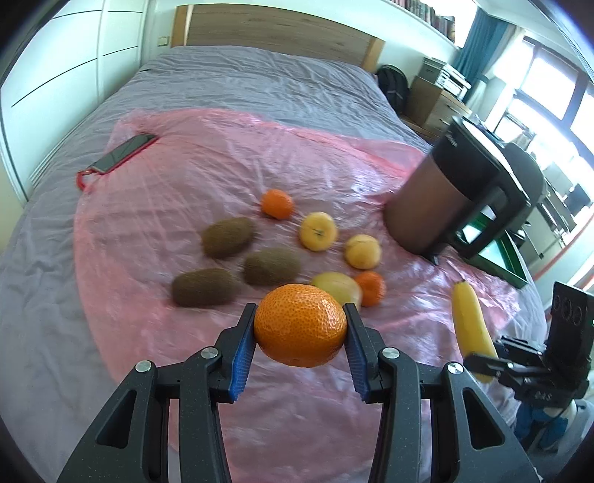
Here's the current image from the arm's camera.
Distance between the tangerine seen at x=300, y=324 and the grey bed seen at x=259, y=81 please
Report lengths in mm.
approx 1026 mm
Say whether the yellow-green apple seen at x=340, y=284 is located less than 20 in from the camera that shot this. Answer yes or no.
Yes.
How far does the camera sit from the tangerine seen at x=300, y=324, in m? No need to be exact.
0.09 m from the camera.
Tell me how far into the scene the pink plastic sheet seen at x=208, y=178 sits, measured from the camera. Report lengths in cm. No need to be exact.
Around 32 cm.
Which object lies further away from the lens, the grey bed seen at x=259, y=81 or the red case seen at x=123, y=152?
The grey bed is further.
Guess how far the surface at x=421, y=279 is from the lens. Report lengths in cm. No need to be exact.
Approximately 32 cm.
